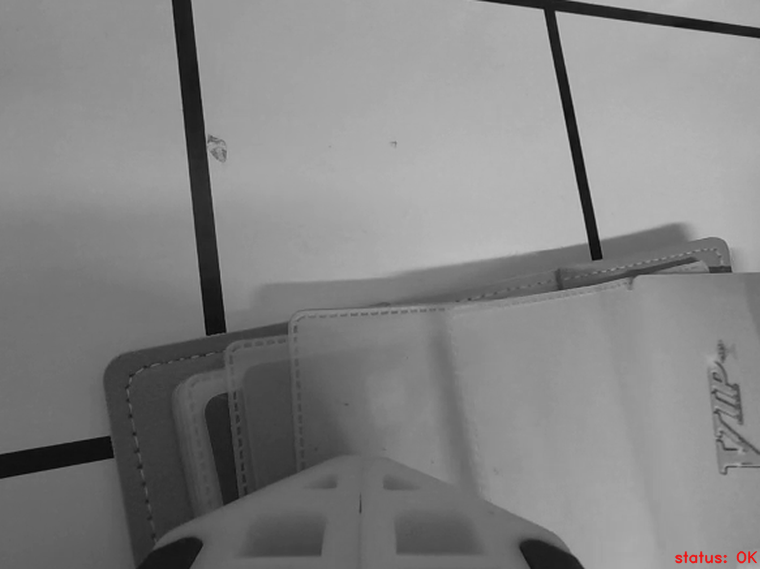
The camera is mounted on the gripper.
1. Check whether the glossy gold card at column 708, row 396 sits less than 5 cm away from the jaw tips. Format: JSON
{"value": false}
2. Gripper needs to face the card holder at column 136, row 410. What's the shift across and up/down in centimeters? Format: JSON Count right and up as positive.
{"right_cm": -4.0, "up_cm": 1.3}
